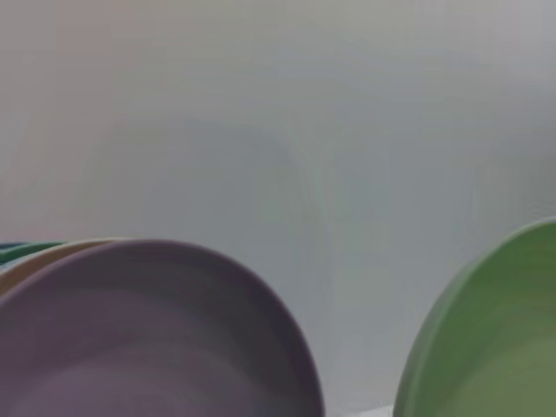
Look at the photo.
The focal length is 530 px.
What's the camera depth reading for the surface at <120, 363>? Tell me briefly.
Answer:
Around 26.0 cm.
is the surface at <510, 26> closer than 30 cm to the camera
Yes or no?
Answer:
No.
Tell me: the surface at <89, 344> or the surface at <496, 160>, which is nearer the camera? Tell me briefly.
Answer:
the surface at <89, 344>
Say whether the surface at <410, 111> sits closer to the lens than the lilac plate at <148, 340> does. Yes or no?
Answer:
No.
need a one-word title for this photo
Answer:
Tableware
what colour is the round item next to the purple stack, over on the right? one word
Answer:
Green
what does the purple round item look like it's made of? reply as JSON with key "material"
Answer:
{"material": "plastic"}
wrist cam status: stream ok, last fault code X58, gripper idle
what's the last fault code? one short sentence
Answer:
The last fault code is X58.
